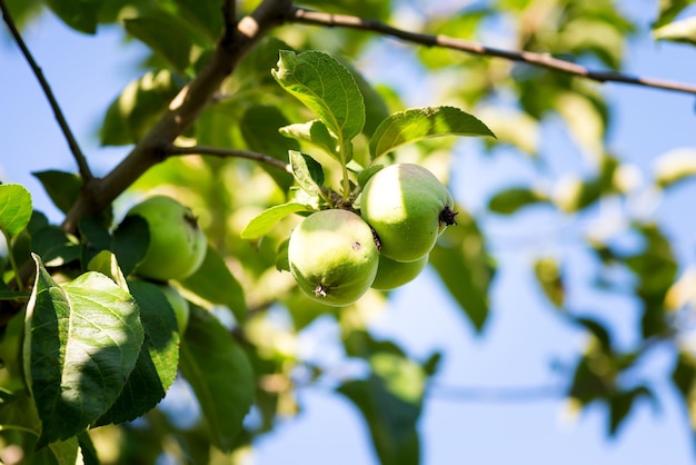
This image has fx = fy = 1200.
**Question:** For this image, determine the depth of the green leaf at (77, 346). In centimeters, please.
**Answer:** About 50.2 cm

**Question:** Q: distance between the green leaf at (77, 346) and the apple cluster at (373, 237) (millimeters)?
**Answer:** About 143 mm

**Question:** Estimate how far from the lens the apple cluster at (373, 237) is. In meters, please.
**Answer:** About 0.555 m

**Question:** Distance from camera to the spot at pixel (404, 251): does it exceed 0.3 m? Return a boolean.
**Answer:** True

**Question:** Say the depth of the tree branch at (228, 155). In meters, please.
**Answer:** About 0.629 m

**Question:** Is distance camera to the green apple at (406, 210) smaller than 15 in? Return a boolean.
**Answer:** False

